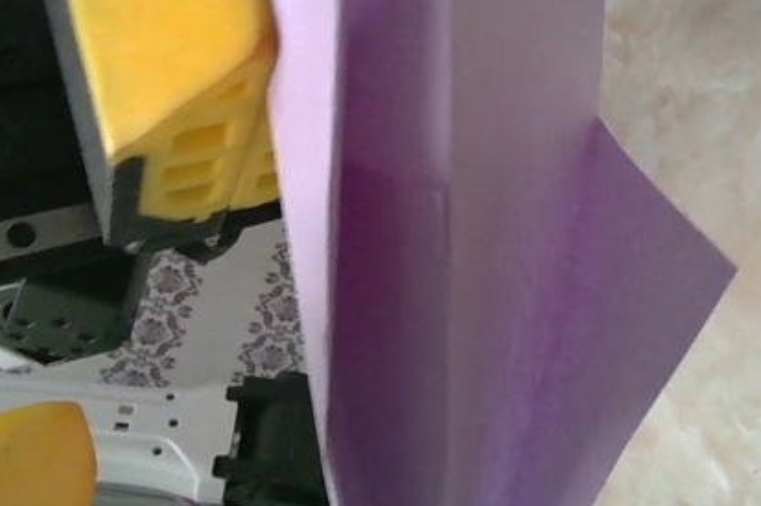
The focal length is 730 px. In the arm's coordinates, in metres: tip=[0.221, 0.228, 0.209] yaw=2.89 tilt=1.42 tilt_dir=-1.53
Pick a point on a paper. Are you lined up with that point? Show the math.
Paper: at (524, 291)
Spot straight below the gripper: (461, 442)
Error right in the image ~ 0.011 m
Error up in the image ~ 0.018 m
Image right, in the arm's axes = (cos(yaw), sin(yaw)) = (cos(2.89), sin(2.89)) = (-0.969, 0.249)
Image up, in the arm's axes = (-sin(yaw), cos(yaw)) = (-0.249, -0.969)
Move = error right * image right + error up * image up = 0.011 * (-0.969, 0.249) + 0.018 * (-0.249, -0.969) = (-0.015, -0.015) m
New position = tip + move = (0.221, 0.228) + (-0.015, -0.015) = (0.206, 0.213) m
Distance to move = sqrt((-0.015)**2 + (-0.015)**2) = 0.021 m
Lined up (within 0.02 m)? 0.021 >= 0.02, so no
